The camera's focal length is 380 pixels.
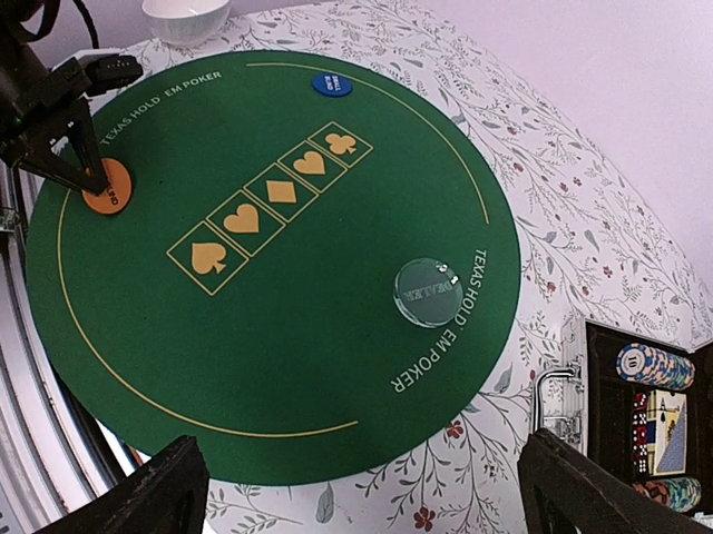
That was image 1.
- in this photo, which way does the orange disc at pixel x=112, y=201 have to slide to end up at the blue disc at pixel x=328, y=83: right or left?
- Right.
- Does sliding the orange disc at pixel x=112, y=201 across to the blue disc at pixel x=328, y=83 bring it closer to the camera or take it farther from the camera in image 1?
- Farther.
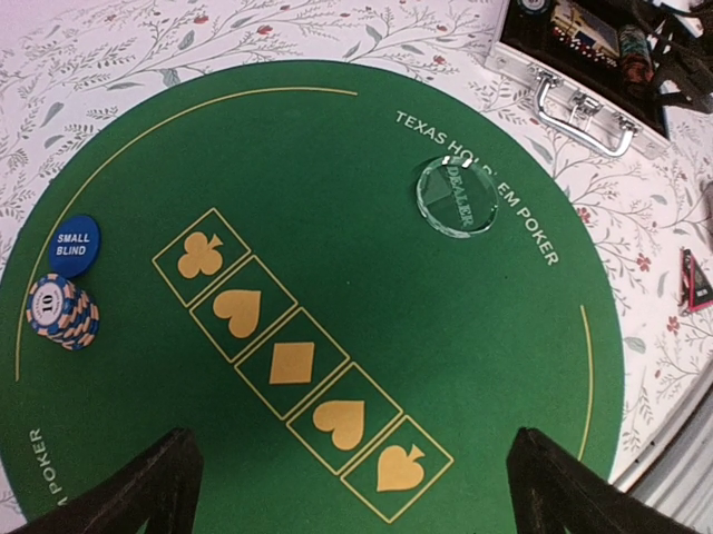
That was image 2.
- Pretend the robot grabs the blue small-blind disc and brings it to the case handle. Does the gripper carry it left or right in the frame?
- Right.
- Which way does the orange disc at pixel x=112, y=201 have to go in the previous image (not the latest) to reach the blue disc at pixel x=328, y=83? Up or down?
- Up.
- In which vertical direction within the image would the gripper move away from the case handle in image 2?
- Down.
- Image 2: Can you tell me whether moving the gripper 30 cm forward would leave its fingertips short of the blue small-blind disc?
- No.
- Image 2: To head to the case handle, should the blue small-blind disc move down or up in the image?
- Up.
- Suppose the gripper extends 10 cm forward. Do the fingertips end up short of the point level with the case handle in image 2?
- Yes.
